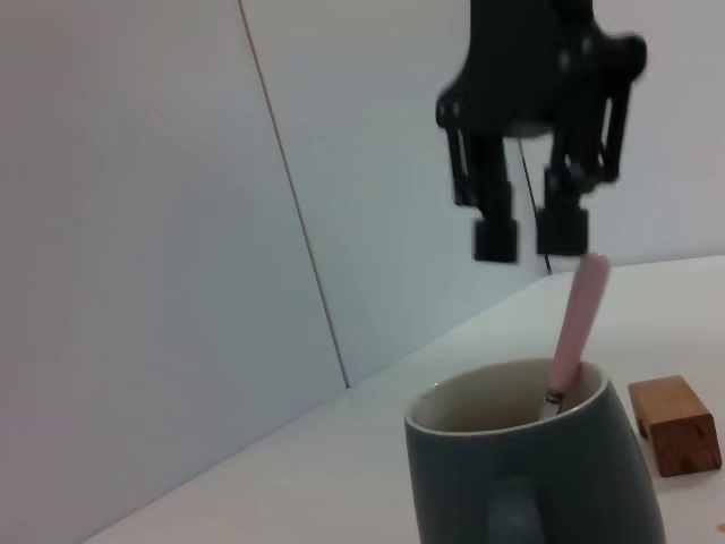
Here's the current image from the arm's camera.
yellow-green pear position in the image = Not visible
cup in frame = Yes
additional distance the spot at (x=335, y=306) beyond the spot at (x=185, y=178) = 11 centimetres
